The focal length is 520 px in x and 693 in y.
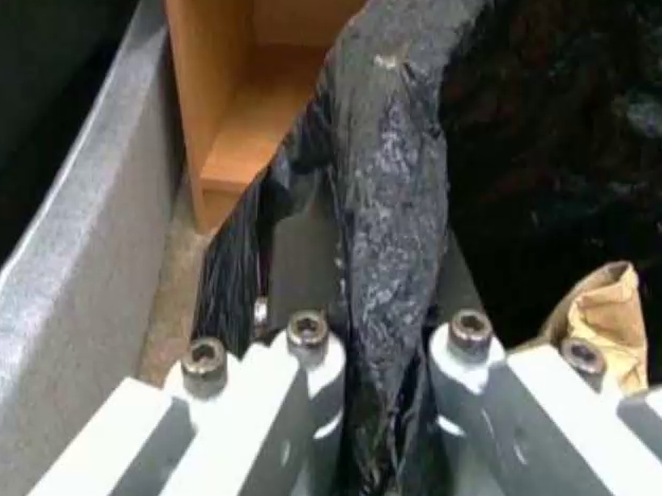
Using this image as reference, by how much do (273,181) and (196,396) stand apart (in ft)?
0.223

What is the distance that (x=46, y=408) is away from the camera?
364 millimetres

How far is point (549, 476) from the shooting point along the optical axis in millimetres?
79

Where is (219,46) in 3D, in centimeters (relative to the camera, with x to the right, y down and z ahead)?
(-14.5, -19.7, 65.8)

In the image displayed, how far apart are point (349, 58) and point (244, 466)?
0.269ft

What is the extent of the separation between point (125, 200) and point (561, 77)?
0.407 metres

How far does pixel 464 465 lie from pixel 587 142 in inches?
5.93

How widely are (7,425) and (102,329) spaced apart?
0.416 ft

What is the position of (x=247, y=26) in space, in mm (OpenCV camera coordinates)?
(-130, -257, 785)

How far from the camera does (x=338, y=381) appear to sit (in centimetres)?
9.6

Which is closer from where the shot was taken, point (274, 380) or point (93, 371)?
point (274, 380)

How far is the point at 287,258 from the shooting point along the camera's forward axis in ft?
0.383

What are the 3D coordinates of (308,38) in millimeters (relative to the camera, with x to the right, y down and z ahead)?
(-38, -262, 850)

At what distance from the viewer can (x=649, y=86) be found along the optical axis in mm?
194

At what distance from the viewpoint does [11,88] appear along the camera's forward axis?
1.264 feet

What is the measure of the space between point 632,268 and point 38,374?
359mm

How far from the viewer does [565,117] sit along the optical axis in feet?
0.668

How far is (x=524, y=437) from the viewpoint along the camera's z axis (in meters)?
0.083

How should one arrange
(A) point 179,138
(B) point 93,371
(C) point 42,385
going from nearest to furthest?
1. (C) point 42,385
2. (B) point 93,371
3. (A) point 179,138

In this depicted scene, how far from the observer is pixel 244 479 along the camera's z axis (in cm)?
7.1

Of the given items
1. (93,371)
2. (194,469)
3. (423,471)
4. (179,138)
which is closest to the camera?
(194,469)

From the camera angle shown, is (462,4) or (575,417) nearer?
(575,417)
